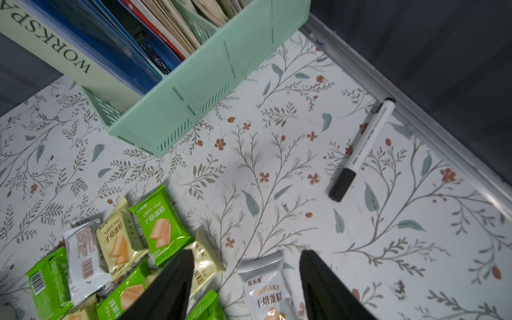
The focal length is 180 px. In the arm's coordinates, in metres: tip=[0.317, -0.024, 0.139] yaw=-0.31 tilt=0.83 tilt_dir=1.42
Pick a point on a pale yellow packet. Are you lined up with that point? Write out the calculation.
Pale yellow packet: at (123, 249)
Where the gripper would land if lowered vertically: (267, 241)
Error right in the picture ~ -0.182 m
Error up in the picture ~ -0.011 m
Picture right, in the arm's axes = (cos(yaw), sin(yaw)) = (cos(-0.31), sin(-0.31)) = (0.952, -0.305)
Picture up, in the arm's axes = (-sin(yaw), cos(yaw)) = (0.305, 0.952)
Move = error right * picture right + error up * picture up = -0.182 * (0.952, -0.305) + (-0.011) * (0.305, 0.952) = (-0.177, 0.045) m
Target = tip + move = (0.317, -0.024) + (-0.177, 0.045) = (0.140, 0.021) m
Length of the move = sqrt((-0.177)**2 + 0.045**2) = 0.183 m
Lined up (within 0.02 m)? 0.183 >= 0.02, so no
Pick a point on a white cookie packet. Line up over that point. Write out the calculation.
White cookie packet: at (267, 291)
Where the gripper would land if lowered vertically: (267, 241)
Error right in the picture ~ -0.001 m
Error up in the picture ~ -0.049 m
Picture right, in the arm's axes = (cos(yaw), sin(yaw)) = (cos(-0.31), sin(-0.31)) = (0.952, -0.305)
Picture up, in the arm's axes = (-sin(yaw), cos(yaw)) = (0.305, 0.952)
Move = error right * picture right + error up * picture up = -0.001 * (0.952, -0.305) + (-0.049) * (0.305, 0.952) = (-0.016, -0.046) m
Target = tip + move = (0.317, -0.024) + (-0.016, -0.046) = (0.301, -0.070) m
Length of the move = sqrt((-0.016)**2 + (-0.046)**2) = 0.049 m
Lined up before the move (within 0.02 m)? 0.049 >= 0.02, so no
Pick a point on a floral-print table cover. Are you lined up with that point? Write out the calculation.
Floral-print table cover: at (413, 240)
Where the gripper would land if lowered vertically: (267, 241)
Error right in the picture ~ 0.159 m
Error up in the picture ~ 0.004 m
Picture right, in the arm's axes = (cos(yaw), sin(yaw)) = (cos(-0.31), sin(-0.31)) = (0.952, -0.305)
Picture up, in the arm's axes = (-sin(yaw), cos(yaw)) = (0.305, 0.952)
Move = error right * picture right + error up * picture up = 0.159 * (0.952, -0.305) + 0.004 * (0.305, 0.952) = (0.153, -0.045) m
Target = tip + move = (0.317, -0.024) + (0.153, -0.045) = (0.470, -0.069) m
Length of the move = sqrt(0.153**2 + (-0.045)**2) = 0.159 m
Lined up (within 0.02 m)? 0.159 >= 0.02, so no
